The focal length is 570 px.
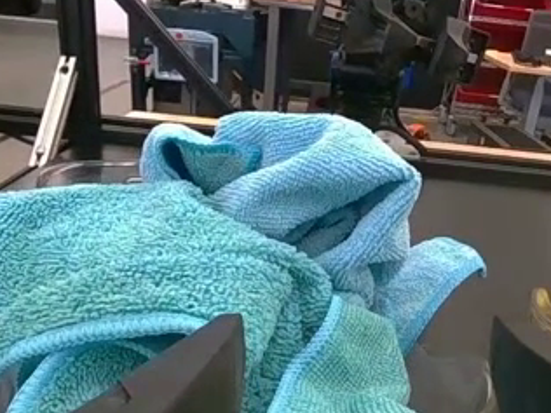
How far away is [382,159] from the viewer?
215 millimetres

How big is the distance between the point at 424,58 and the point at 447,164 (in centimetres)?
21.0

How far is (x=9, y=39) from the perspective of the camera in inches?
191.78

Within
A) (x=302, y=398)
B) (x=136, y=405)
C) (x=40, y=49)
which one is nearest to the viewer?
(x=136, y=405)

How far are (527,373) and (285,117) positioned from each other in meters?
0.174

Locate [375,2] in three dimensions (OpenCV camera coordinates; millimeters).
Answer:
(95, -191, 537)

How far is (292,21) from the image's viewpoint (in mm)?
2732

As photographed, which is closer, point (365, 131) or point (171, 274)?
point (171, 274)

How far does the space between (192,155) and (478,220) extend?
45.0cm

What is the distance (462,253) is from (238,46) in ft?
8.558

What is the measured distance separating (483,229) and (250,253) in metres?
0.451

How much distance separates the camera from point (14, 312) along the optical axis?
19.8cm

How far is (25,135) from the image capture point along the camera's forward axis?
77.9 cm

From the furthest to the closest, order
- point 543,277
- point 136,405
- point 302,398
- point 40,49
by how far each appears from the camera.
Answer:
point 40,49, point 543,277, point 302,398, point 136,405

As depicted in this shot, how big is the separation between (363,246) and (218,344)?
134mm

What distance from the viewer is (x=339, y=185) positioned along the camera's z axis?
0.216 metres

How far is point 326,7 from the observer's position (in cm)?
55.4

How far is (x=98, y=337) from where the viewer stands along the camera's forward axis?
0.179 metres

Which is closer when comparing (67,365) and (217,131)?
(67,365)

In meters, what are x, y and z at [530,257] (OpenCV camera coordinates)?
(0.248, 0.049, 0.529)

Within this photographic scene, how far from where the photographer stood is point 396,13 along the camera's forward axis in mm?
566

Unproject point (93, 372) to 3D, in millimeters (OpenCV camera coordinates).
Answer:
(-59, 55, 187)

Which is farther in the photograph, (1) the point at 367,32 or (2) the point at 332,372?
(1) the point at 367,32
